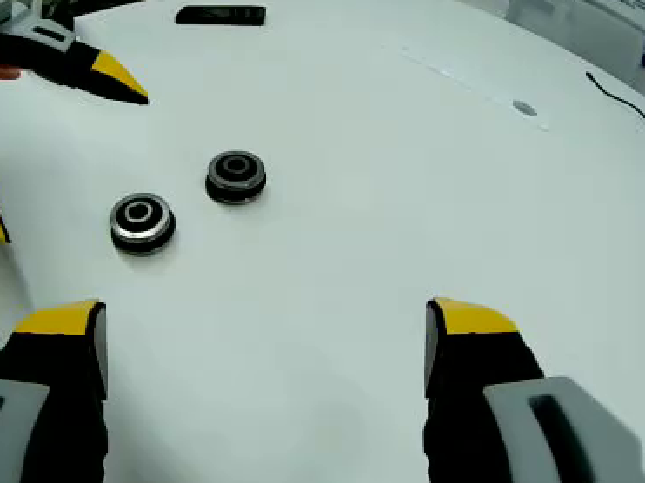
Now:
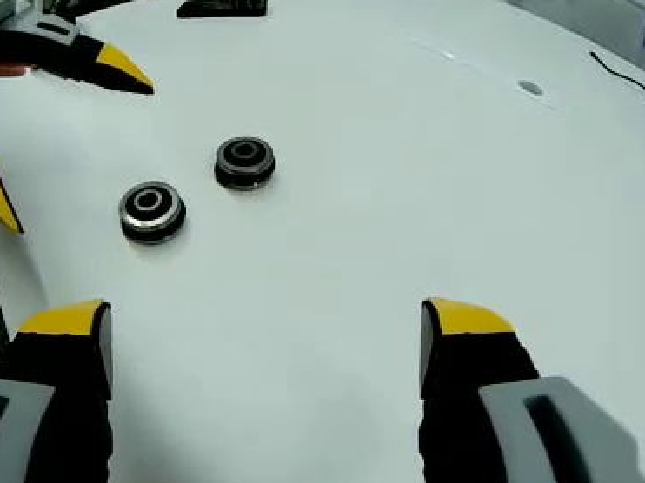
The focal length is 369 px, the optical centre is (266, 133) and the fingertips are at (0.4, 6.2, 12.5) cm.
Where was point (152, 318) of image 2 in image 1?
[143, 324]
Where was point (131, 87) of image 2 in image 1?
[125, 97]
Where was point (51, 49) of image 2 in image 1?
[46, 54]
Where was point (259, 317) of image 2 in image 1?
[248, 330]
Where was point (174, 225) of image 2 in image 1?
[164, 238]
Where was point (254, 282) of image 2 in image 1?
[243, 296]
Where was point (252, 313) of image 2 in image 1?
[241, 326]
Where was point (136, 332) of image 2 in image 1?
[128, 337]
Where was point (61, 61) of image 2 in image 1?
[56, 67]
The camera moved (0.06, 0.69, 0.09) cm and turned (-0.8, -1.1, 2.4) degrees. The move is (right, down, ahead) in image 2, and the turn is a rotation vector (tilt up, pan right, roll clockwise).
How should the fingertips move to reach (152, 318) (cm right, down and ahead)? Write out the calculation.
Match in image 1: (143, 324)
Lens distortion: too large to triangulate
Estimated depth ≈ 17.6 cm
Right of the camera ≈ -6.2 cm
Down from the camera ≈ 10.1 cm
Offset = (right, down, depth) - fingertips = (-6.2, 10.1, 17.6) - (0.4, 6.2, 12.5) = (-6.6, 3.9, 5.1) cm
Between the fingers? no
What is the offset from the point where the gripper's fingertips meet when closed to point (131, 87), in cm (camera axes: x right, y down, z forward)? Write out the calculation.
Match in image 1: (125, 97)
Lens distortion: small
With the camera's turn undone = (125, 97) rotated by (0.8, 1.1, -2.4) degrees = (131, 98)
Parallax in y = 98 - 87 = 11 px
Pixels from centre = 98 - 133 = -35 px
Depth = (focal length * move down - pixels from centre * move ahead) / parallax = (369 * 0.69 - (-35) * 0.09) / 11 = (254.61 - (-3.15)) / 11 = 257.76 / 11 = 23.4 cm
Right of the camera ≈ -9.1 cm
Down from the camera ≈ -3.1 cm
Offset = (right, down, depth) - fingertips = (-9.1, -3.1, 23.4) - (0.4, 6.2, 12.5) = (-9.5, -9.3, 10.9) cm
Between the fingers? no
